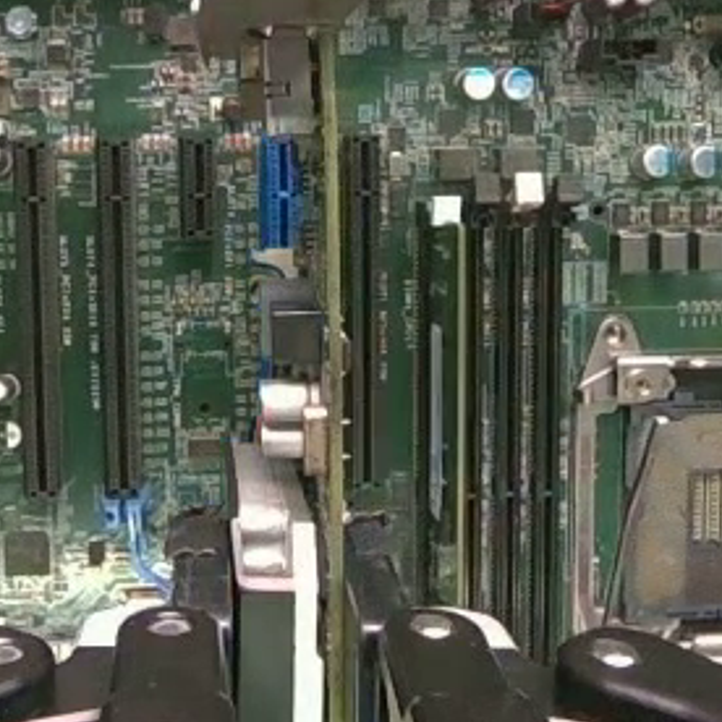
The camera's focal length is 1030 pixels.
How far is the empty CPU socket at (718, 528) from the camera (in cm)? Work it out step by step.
Physical size ≈ 7.6 cm
Edges: (718, 351), (718, 631)
Apparent size = 631 - 351 = 280 px
Distance = focal length * physical size / apparent size = 1030 * 7.6 / 280 = 28.0 cm
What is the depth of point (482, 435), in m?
0.27
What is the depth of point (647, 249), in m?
0.26
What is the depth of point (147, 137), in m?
0.26
